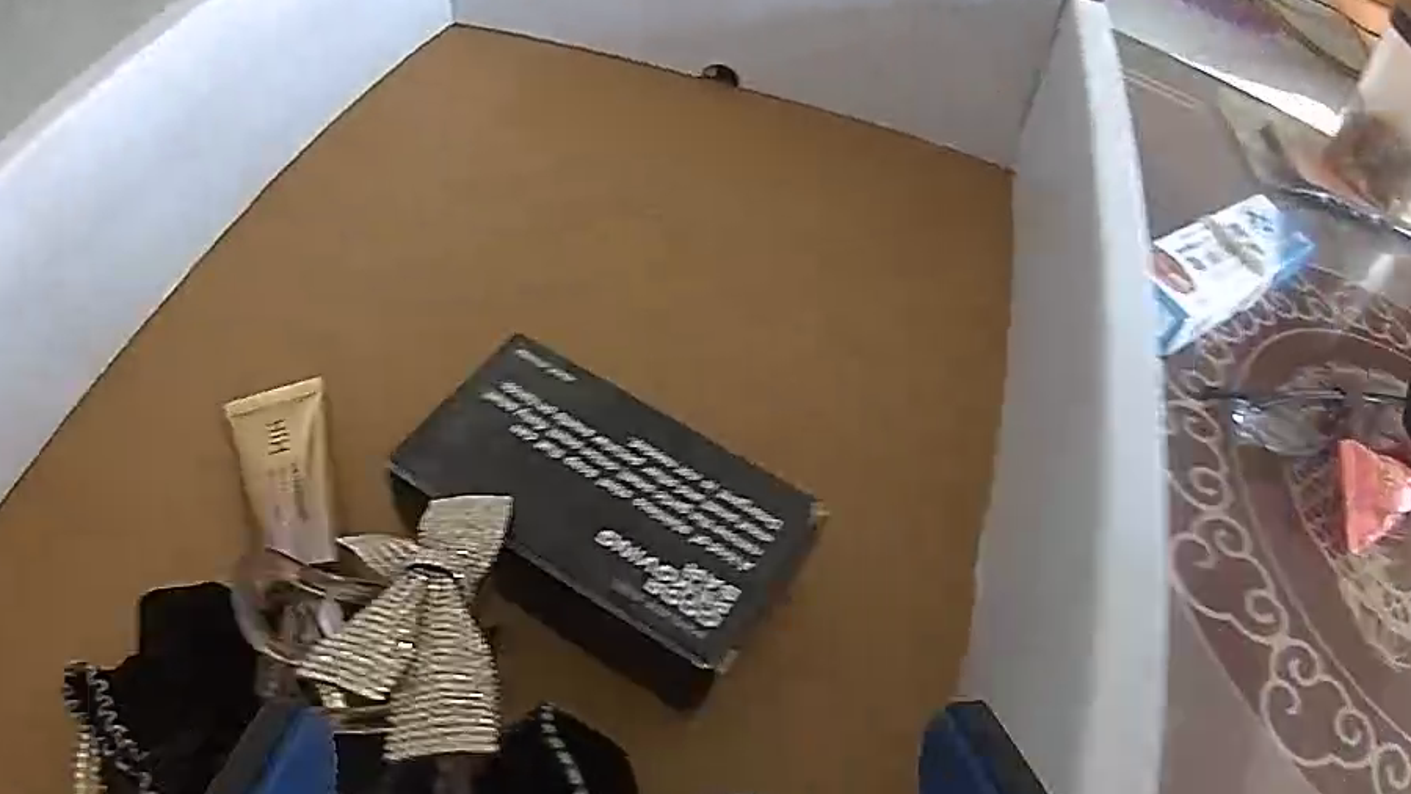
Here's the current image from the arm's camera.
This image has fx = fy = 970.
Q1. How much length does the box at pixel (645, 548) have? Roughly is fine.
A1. 10 cm

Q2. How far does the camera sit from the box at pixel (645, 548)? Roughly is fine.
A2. 24 cm

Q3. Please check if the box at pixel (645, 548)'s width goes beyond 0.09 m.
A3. no

